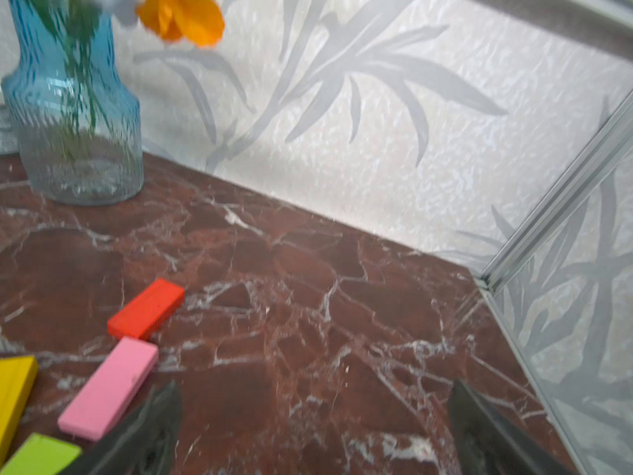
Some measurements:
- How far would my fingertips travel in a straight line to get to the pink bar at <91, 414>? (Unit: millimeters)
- 176 millimeters
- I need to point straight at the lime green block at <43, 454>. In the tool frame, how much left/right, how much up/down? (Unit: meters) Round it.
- 0.16 meters to the left, 0.09 meters down
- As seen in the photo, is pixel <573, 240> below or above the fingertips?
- above
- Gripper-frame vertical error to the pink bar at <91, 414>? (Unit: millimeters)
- 87 millimeters down
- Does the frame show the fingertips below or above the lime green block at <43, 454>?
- above
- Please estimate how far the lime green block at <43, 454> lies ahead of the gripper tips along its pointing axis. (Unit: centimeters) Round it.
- 2 centimeters
